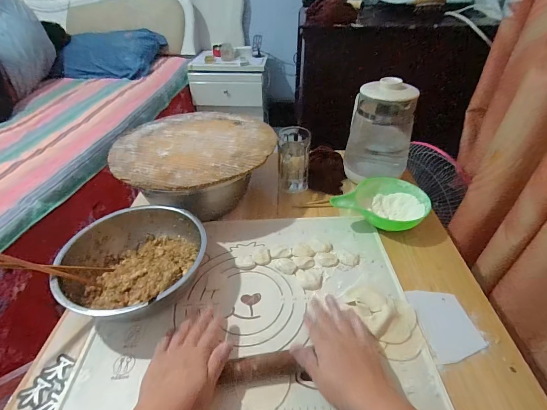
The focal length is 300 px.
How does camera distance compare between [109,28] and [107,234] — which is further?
[109,28]

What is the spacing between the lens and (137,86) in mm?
1474

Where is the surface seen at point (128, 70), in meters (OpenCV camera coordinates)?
(-0.772, -0.714, 1.603)

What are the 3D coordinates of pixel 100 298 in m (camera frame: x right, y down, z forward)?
(-0.271, 0.146, 0.473)

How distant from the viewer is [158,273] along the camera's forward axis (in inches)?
20.06

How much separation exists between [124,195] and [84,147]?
0.688 ft

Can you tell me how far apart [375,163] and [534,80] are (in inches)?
12.69

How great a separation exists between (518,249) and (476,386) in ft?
1.237

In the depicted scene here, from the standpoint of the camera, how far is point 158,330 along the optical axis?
1.524 feet

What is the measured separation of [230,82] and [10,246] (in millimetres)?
1358

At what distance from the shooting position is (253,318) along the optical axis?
0.478 metres

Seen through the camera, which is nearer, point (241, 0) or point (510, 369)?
point (510, 369)

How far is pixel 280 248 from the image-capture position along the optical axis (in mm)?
585

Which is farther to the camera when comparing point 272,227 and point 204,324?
point 272,227

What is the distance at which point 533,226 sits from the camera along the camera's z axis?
1.983 feet

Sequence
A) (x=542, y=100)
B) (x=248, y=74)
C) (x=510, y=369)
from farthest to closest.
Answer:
(x=248, y=74), (x=542, y=100), (x=510, y=369)

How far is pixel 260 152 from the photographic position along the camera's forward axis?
24.90 inches

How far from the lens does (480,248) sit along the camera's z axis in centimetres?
71.9

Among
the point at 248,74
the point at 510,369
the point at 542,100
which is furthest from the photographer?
the point at 248,74

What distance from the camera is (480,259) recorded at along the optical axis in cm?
72.3

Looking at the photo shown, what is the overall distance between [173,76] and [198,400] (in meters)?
1.704

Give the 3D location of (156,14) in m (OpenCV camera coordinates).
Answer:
(-0.719, -1.168, 1.848)

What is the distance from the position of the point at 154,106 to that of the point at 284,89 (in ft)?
3.173
